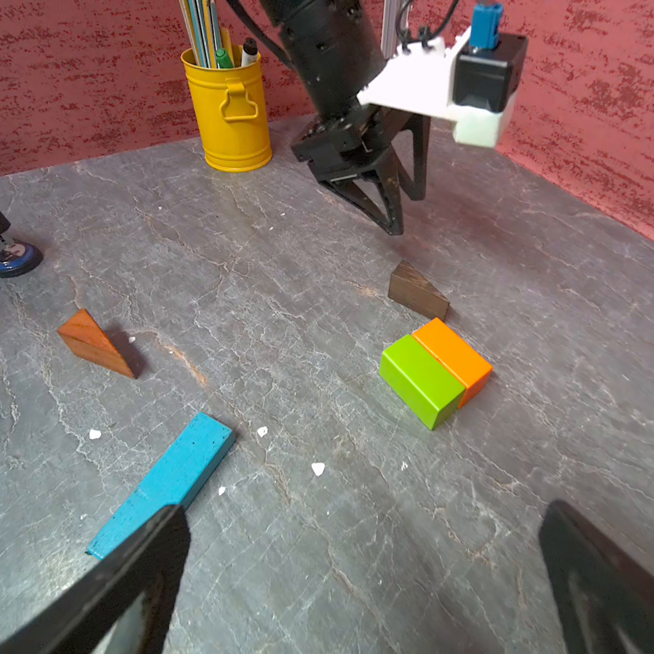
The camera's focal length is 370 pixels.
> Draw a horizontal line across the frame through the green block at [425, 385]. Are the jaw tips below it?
yes
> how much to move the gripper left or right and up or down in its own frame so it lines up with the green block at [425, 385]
right: 46 millimeters; down: 70 millimeters
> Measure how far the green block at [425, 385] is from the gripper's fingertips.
177 millimeters
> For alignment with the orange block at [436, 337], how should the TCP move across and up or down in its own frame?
right: 59 millimeters; down: 54 millimeters
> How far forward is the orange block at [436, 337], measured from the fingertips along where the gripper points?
195 millimeters
